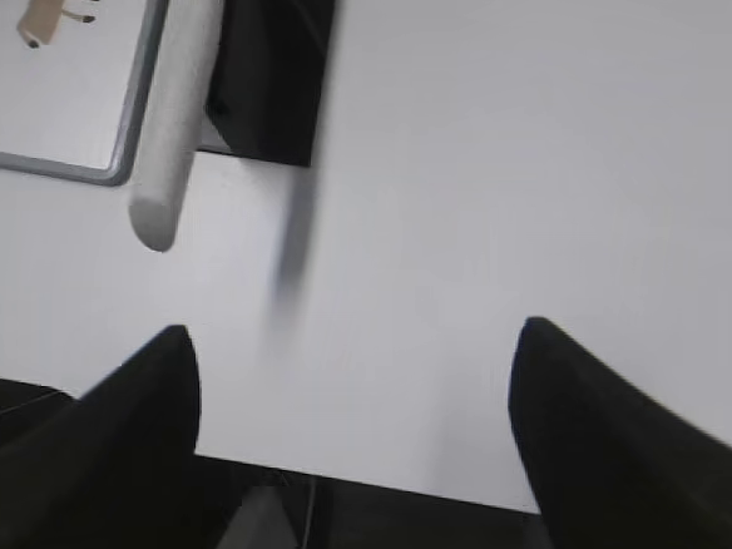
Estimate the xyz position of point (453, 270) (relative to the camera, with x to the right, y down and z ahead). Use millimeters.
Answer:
(55, -3, 387)

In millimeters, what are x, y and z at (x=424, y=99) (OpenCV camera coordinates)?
(38, -114, 397)

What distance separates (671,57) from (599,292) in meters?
0.16

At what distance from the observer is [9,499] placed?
68 millimetres

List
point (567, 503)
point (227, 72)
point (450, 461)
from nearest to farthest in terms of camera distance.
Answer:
1. point (567, 503)
2. point (227, 72)
3. point (450, 461)

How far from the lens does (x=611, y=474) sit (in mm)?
83

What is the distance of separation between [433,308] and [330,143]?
125 millimetres

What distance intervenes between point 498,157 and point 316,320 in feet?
0.51

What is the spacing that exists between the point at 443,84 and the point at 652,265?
175 mm

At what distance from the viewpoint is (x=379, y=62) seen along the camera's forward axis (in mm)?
399

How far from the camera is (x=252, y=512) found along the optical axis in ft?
2.73

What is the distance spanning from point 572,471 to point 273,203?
317mm

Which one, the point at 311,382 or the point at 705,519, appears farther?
the point at 311,382

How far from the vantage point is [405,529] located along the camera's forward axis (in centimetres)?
99.5

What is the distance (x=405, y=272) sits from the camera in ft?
1.27

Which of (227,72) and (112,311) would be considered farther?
(112,311)

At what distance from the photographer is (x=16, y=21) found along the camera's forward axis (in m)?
0.39

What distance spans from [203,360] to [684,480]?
0.34 m

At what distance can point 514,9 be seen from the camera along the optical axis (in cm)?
40.3

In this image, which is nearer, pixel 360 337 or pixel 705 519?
pixel 705 519

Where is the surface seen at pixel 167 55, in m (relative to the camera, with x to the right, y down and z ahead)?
(-0.083, -0.091, 0.254)

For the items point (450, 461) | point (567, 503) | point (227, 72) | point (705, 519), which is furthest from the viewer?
point (450, 461)

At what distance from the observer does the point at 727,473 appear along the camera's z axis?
0.07 meters
